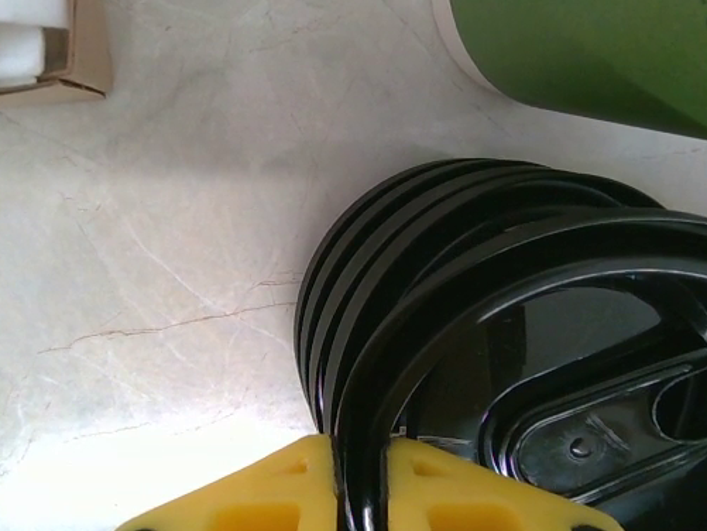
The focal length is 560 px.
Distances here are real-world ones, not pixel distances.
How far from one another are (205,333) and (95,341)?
2.7cm

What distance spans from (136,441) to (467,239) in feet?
0.350

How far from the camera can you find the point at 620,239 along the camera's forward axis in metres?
0.085

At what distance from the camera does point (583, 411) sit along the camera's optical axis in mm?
109

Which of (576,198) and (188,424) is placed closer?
(576,198)

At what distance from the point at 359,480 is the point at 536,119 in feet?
0.387

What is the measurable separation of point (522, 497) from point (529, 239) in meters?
0.036

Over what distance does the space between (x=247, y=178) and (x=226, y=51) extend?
30mm

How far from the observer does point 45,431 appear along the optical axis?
0.140 metres

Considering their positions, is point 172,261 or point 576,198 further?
point 172,261

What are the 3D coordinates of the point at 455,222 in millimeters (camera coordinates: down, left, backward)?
(-8, -18, -99)

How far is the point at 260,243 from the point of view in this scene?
0.145 m

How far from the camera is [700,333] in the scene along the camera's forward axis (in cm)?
10.6

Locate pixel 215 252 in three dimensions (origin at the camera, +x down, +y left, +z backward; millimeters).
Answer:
(-3, 35, -142)

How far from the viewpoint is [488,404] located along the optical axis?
0.108m

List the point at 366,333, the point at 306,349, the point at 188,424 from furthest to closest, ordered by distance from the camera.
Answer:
the point at 188,424 > the point at 306,349 > the point at 366,333

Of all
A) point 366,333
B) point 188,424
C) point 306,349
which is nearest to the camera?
point 366,333

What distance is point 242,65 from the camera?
0.433 ft

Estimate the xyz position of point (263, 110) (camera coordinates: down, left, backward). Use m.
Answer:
(-0.038, 0.022, -0.136)

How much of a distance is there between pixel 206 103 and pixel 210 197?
0.022m

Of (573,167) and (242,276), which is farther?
(573,167)

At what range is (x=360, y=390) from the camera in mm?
84

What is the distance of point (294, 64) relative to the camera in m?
0.135
